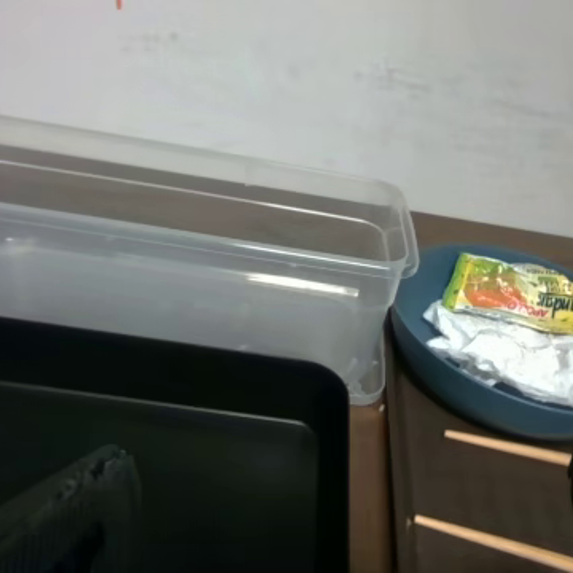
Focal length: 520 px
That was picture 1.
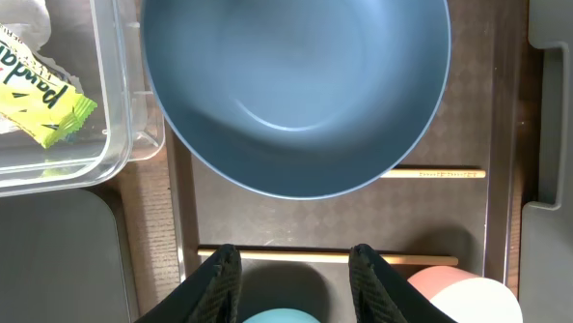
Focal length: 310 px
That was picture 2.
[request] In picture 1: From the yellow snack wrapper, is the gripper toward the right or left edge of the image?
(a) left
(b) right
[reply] a
